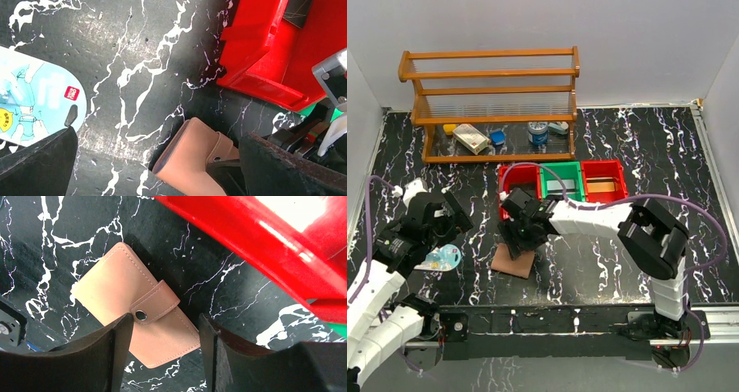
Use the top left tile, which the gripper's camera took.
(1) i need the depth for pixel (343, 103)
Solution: around 0.198 m
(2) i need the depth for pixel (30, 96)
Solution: around 0.240 m
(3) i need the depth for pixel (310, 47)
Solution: around 0.338 m
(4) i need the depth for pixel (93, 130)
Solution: around 0.271 m
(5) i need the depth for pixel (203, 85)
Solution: around 0.316 m
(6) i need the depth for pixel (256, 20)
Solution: around 0.268 m
